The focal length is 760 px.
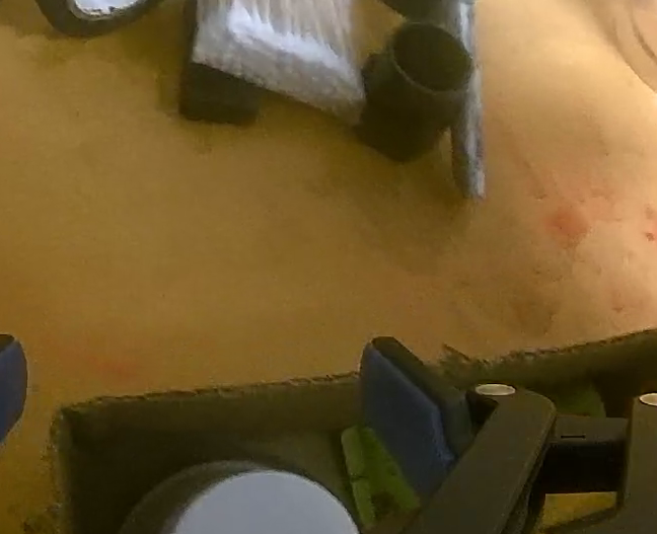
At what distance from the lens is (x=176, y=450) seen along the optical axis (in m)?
0.190

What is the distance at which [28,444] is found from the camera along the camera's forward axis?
0.613 ft

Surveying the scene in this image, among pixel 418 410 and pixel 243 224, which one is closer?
pixel 418 410

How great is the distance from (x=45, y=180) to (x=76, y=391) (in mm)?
72

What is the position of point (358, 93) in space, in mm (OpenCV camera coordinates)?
(11, -60, 247)

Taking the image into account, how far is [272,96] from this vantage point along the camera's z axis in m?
0.260

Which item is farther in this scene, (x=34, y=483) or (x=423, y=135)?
(x=423, y=135)

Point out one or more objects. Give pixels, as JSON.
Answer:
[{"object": "box", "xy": [585, 360]}]

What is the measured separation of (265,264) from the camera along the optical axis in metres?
0.235

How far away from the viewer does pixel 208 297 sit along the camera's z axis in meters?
0.224

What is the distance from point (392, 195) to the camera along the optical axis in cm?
26.0

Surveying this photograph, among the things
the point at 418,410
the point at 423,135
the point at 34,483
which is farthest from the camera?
the point at 423,135

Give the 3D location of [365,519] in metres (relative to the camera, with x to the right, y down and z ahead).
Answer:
(0.013, 0.076, 0.210)

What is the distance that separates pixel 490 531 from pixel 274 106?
20.8cm

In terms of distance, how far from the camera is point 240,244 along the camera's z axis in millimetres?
235

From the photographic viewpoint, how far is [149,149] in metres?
0.237

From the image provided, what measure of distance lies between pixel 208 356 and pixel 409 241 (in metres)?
0.084

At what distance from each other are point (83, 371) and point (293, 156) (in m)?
0.106
